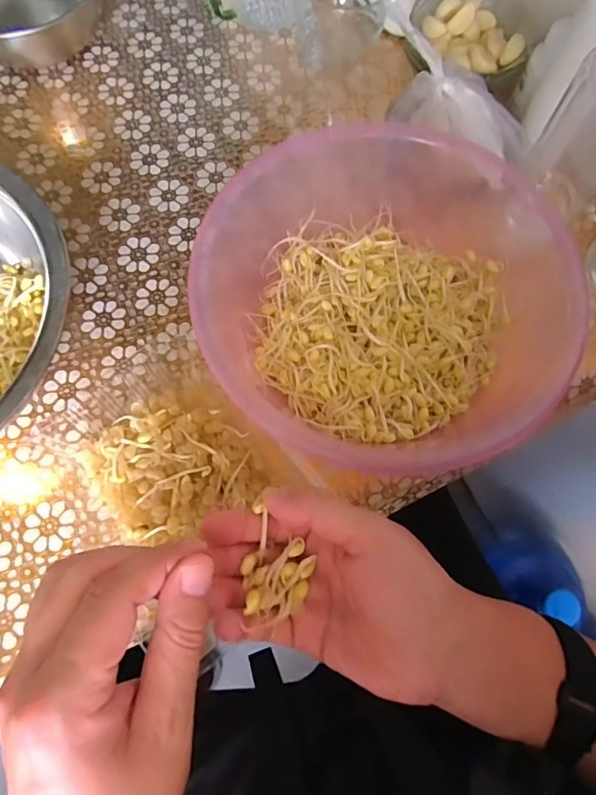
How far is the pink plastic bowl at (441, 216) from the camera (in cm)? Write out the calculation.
Edges: (188, 298), (590, 298)
Real size ≈ 35.0 cm
Size in pixels = 590 - 188 = 402 px
Focal length ≈ 480 px
Distance = focal length · real size / size in pixels = 480 · 35.0 / 402 = 41.8 cm
